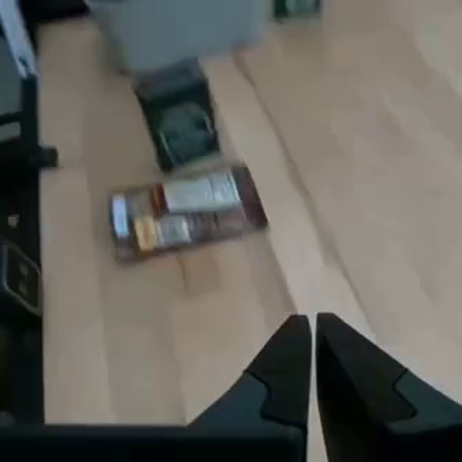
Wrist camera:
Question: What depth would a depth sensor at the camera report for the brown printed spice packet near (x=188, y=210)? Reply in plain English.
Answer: About 14.8 in.

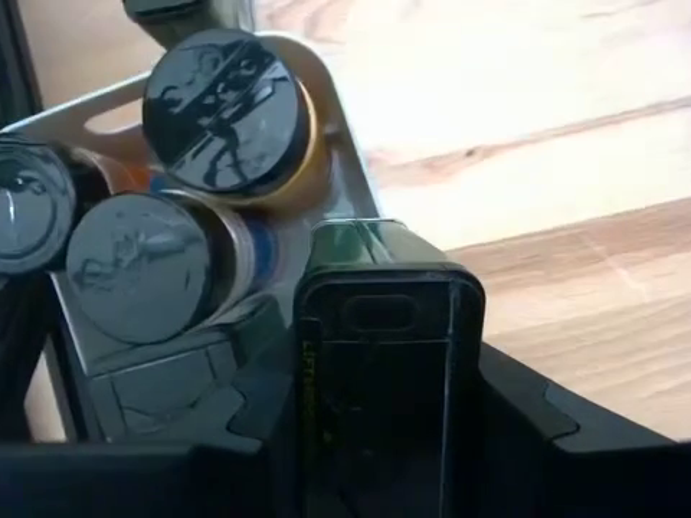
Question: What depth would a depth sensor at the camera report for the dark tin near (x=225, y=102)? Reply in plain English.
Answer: About 5.0 in.

